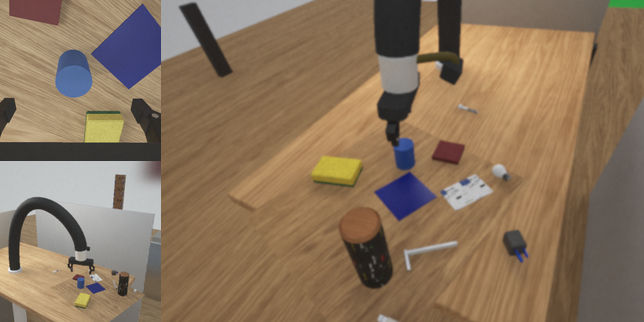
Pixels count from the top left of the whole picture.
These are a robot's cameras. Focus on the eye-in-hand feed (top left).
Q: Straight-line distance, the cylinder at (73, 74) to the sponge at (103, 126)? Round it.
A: 0.13 m
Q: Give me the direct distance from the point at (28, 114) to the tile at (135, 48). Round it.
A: 0.20 m
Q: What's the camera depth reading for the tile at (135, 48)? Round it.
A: 0.21 m
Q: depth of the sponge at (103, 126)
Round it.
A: 0.25 m
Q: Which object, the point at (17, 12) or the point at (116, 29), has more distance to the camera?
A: the point at (116, 29)
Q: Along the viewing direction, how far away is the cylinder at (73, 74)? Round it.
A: 0.17 m
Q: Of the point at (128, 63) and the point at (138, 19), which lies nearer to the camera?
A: the point at (138, 19)
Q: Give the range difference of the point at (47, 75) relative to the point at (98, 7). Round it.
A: 0.04 m
